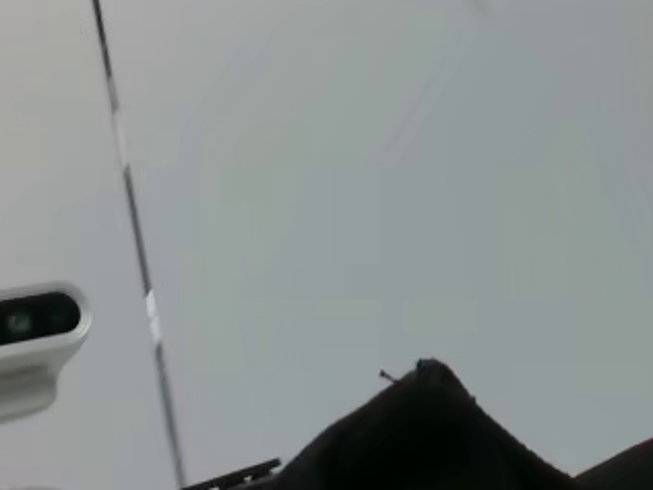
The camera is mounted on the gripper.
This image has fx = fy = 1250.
Tell me the distance between the camera and the point at (298, 251).
[A] 799 mm
[B] 457 mm
[C] 1396 mm
A
Give me the range from the camera to the point at (552, 439).
[A] 477 mm
[B] 834 mm
B
Please tell me the depth of the point at (11, 11) as seen from the camera.
[A] 763 mm
[B] 428 mm
[C] 135 mm
[D] 241 mm
A
How far back from the lens is the point at (443, 323)?
[A] 1559 mm
[B] 815 mm
[C] 2980 mm
B
